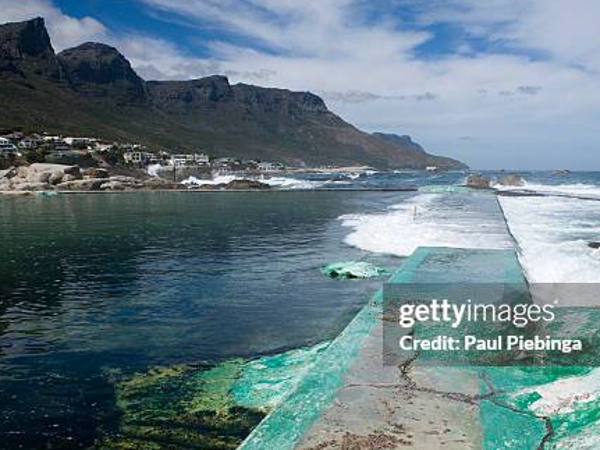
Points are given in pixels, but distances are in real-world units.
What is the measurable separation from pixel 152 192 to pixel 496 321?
225ft

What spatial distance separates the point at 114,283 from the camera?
1702cm

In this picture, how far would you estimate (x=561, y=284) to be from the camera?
42.9 ft

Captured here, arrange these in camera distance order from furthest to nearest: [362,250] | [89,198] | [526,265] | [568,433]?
[89,198]
[362,250]
[526,265]
[568,433]

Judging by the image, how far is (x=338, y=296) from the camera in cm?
1467

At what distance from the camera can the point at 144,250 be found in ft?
78.8

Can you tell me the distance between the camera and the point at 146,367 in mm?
9720

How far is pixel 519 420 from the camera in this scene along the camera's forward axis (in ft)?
18.4

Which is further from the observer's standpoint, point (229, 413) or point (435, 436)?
point (229, 413)

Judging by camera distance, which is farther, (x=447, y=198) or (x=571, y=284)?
(x=447, y=198)

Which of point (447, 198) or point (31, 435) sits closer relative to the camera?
point (31, 435)

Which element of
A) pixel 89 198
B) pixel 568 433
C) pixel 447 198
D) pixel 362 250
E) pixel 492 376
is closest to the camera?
pixel 568 433

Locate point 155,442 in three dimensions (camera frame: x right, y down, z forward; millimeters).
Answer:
(-1803, 2708, 7021)

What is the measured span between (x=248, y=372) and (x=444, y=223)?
67.9 feet

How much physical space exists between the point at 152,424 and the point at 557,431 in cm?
501

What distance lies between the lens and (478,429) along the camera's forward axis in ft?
17.9

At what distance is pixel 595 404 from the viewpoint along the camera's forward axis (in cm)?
544

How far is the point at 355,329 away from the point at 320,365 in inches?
64.4

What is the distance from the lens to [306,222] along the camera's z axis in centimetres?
3516

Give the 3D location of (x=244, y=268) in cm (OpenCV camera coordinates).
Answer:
(-188, 146, 1909)

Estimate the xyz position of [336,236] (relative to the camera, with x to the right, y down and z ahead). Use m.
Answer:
(1.78, 0.55, 27.70)

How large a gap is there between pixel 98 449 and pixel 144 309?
7.01 m

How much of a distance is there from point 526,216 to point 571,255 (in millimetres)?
16793
